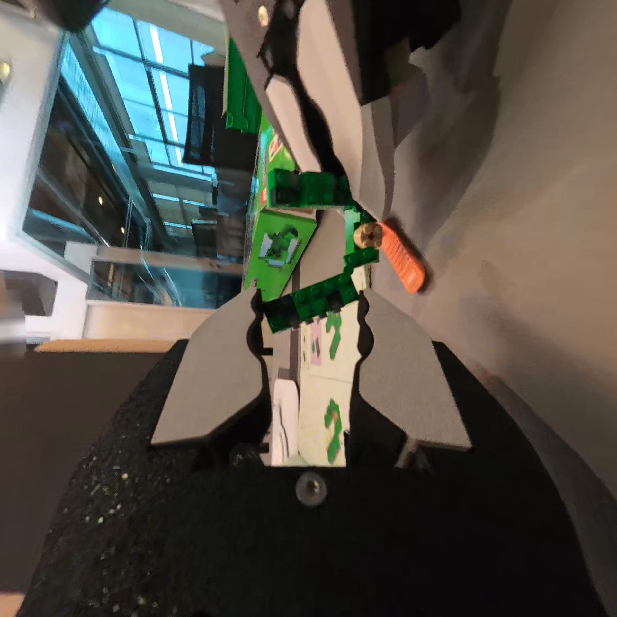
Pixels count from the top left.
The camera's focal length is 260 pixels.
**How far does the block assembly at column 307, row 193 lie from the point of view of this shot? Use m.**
0.128 m

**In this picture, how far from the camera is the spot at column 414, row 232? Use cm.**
16.2 cm

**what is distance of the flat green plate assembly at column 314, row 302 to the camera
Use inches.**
5.1 in

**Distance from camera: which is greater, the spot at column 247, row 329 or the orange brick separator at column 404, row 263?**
The orange brick separator at column 404, row 263

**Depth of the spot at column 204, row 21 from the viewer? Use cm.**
305.0 cm

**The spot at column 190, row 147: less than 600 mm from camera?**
No

